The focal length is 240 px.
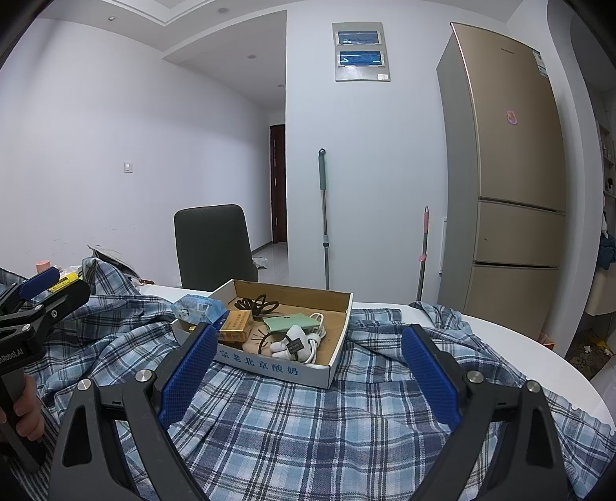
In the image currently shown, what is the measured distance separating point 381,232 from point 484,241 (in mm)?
644

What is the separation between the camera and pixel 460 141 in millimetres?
872

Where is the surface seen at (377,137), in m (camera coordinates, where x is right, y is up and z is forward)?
(0.392, 0.640, 1.215)

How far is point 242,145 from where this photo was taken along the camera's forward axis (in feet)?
10.387

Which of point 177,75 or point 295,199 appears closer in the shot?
point 295,199

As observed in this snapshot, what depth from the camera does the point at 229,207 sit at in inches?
41.86

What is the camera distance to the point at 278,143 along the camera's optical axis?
3.975m

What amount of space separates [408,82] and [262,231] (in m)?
3.334

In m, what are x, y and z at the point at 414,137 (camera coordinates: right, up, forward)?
(0.596, 0.638, 1.157)

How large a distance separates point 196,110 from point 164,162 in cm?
77.3

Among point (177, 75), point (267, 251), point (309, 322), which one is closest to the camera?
point (309, 322)

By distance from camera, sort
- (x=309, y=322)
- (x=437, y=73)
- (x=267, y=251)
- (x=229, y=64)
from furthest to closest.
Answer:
(x=267, y=251) > (x=229, y=64) > (x=437, y=73) > (x=309, y=322)

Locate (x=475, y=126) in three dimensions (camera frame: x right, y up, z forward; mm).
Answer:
(640, 480, 666)

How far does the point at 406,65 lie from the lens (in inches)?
40.91

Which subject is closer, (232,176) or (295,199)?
(295,199)

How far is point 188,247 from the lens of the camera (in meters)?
1.067

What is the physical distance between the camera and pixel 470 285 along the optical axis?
0.807m

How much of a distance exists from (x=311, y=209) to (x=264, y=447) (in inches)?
51.94

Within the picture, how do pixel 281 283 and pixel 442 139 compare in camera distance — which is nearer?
pixel 442 139

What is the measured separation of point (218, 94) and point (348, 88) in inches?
82.39

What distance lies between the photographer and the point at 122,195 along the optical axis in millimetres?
1439

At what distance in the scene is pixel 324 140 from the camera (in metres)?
1.298

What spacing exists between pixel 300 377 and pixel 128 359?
0.857 ft
